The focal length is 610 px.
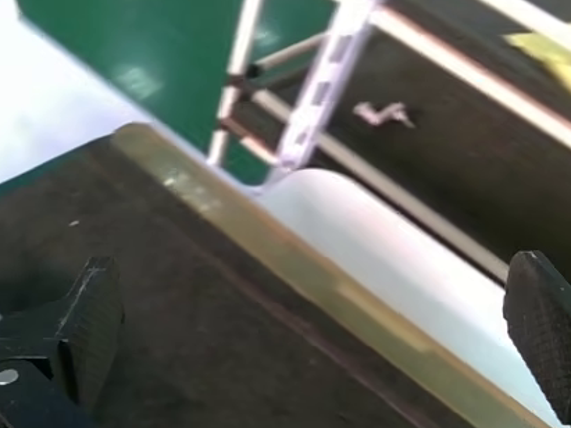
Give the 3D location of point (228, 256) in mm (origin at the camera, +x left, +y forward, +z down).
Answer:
(41, 432, 31)

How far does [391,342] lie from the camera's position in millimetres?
418

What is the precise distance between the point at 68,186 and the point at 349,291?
0.22 m

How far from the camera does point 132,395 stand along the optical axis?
344 millimetres

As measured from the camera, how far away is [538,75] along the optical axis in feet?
2.80

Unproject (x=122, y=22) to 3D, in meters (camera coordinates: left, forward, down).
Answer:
(0.402, 1.507, -0.470)

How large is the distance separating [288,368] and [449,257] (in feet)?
0.77

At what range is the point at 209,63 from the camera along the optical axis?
144.5 centimetres

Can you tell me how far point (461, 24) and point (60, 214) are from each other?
2.249 feet

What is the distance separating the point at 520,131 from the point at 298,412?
4.080ft

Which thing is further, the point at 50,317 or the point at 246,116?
the point at 246,116

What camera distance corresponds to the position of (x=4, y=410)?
94 millimetres

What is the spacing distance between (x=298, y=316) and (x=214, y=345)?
6.3cm

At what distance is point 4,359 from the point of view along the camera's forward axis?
0.356 feet

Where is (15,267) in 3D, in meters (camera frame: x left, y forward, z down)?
(0.172, 0.381, 0.034)

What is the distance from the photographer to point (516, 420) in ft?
1.29

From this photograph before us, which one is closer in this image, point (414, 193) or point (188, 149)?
point (188, 149)

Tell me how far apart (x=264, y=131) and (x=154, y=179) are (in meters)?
0.78

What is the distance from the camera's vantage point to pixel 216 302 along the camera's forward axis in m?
0.40

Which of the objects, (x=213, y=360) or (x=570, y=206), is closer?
(x=213, y=360)

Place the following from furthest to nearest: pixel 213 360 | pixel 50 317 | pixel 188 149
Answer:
1. pixel 188 149
2. pixel 213 360
3. pixel 50 317

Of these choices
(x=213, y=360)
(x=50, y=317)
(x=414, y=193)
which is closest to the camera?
(x=50, y=317)

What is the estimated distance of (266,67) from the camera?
1.24m
